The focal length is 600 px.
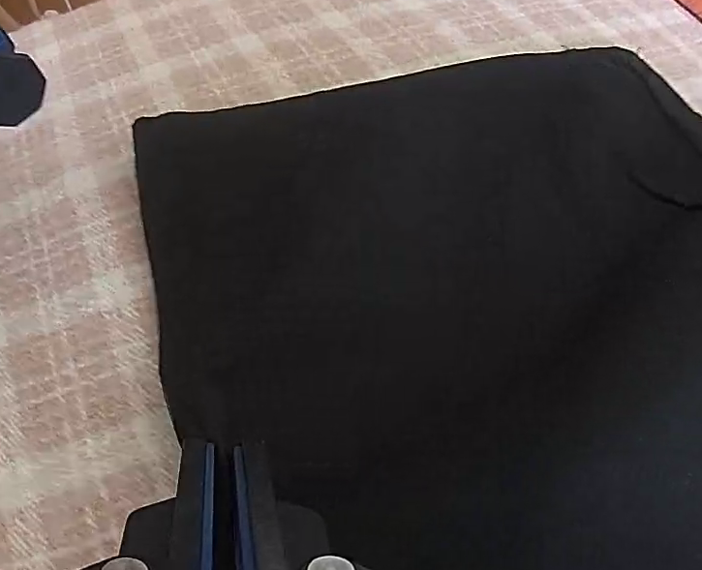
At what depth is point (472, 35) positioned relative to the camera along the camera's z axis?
233 millimetres

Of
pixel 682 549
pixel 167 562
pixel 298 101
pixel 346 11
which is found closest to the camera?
pixel 167 562

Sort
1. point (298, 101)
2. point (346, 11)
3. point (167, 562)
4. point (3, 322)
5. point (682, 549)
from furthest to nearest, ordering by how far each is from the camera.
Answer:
1. point (346, 11)
2. point (298, 101)
3. point (3, 322)
4. point (682, 549)
5. point (167, 562)

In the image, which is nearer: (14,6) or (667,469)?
(667,469)

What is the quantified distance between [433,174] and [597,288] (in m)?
0.059

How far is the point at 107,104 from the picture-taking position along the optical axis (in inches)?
7.99

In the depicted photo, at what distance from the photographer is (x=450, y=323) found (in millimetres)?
149

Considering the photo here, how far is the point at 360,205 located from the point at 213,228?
0.042 meters

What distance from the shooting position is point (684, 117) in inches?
7.94

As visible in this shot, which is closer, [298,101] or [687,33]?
[298,101]

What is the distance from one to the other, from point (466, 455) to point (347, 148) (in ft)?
0.326

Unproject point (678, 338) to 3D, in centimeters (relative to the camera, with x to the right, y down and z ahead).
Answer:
(9.3, 1.4, 14.8)

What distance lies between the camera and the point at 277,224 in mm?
165

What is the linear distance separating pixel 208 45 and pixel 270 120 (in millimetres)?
62

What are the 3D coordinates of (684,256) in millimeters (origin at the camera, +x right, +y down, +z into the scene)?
(104, -9, 163)

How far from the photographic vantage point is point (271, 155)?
182 millimetres

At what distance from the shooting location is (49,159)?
7.34 inches

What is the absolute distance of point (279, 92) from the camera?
0.207m

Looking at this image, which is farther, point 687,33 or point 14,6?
point 14,6

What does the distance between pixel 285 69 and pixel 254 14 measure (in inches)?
1.83

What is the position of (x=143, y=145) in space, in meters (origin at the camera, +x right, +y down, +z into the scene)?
(-0.067, -0.047, 0.185)

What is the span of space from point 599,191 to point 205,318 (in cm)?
12.6

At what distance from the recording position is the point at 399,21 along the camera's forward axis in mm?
237
